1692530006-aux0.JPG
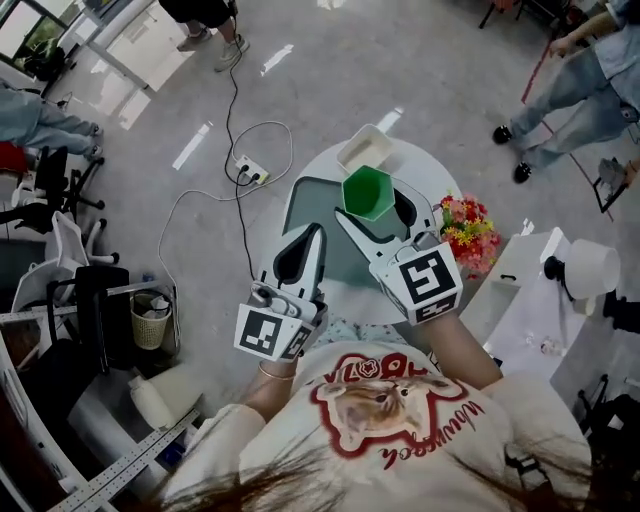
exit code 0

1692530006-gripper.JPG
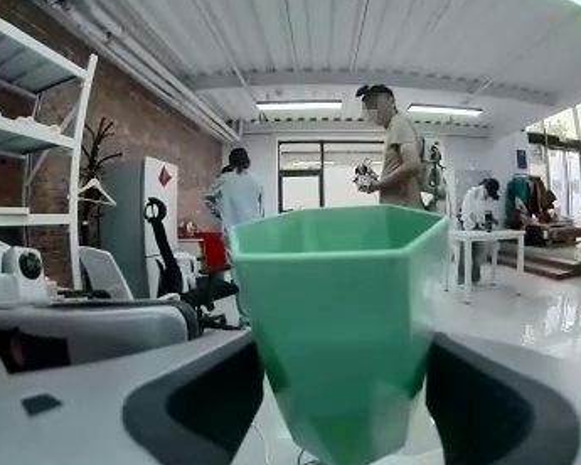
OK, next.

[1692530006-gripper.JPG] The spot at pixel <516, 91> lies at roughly two hundred fifty-five centimetres from the camera.
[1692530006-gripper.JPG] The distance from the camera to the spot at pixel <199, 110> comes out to three hundred forty-nine centimetres.
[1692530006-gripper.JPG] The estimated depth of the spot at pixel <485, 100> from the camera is two hundred ninety-three centimetres.
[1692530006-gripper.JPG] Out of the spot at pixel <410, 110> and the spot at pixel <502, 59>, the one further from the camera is the spot at pixel <410, 110>.
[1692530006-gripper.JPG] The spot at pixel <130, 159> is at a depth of two hundred sixty-five centimetres.
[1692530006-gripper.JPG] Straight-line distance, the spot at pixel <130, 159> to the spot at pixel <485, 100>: five hundred two centimetres.
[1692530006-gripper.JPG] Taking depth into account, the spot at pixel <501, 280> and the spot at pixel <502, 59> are three hundred seven centimetres apart.
